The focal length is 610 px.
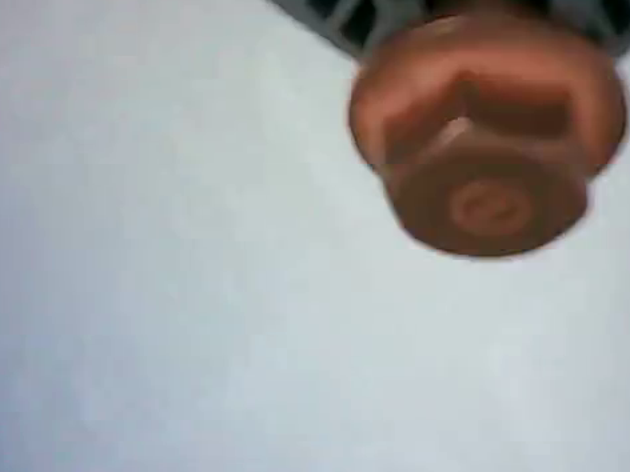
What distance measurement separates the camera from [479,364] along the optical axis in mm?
251

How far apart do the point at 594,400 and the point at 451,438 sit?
0.196ft

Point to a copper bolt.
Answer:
(490, 142)

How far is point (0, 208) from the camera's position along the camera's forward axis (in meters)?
0.25

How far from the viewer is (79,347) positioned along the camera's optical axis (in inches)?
10.58

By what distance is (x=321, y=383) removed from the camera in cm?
26.2

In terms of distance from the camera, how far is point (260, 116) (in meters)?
0.23

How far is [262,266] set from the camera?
24.5cm

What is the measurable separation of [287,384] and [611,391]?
13.2cm

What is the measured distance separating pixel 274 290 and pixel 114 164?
81mm

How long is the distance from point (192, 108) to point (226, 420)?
5.42 inches

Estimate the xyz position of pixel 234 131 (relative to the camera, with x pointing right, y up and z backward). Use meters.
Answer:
(-0.031, 0.040, -0.228)

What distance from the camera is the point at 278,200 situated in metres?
0.24

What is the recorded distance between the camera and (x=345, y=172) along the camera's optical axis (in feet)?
0.75

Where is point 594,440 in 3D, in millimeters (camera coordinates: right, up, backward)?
(115, -84, -258)
